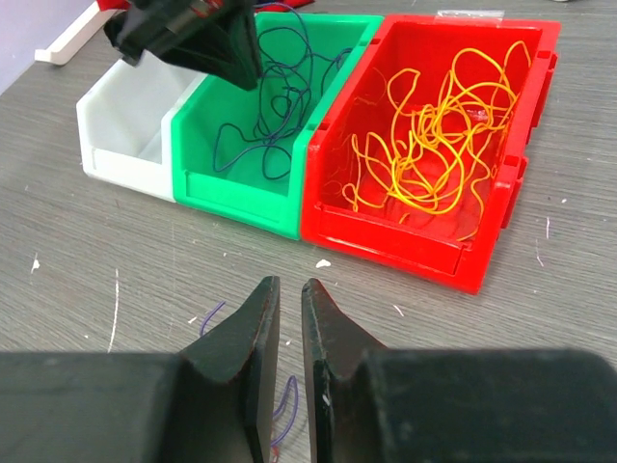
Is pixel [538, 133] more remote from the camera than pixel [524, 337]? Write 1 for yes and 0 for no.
1

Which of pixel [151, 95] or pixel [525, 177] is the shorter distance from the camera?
It's pixel [525, 177].

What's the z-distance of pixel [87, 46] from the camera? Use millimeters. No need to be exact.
The depth is 611 mm.

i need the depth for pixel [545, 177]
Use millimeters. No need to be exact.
Close to 302 mm.

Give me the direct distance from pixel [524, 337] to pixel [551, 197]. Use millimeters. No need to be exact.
About 105 mm, straight-line.

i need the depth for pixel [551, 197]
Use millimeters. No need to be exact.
I'd say 293 mm.

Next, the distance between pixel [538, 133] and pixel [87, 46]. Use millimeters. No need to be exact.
About 616 mm.

